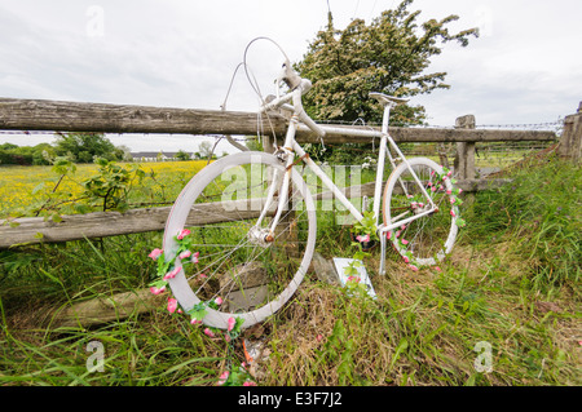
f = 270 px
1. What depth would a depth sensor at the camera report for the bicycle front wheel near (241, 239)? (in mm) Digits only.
1137
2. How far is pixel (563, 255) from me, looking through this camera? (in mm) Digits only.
1308
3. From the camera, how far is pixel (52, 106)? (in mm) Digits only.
899
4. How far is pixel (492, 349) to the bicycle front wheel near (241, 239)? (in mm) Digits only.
995
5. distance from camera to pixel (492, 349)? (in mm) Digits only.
941
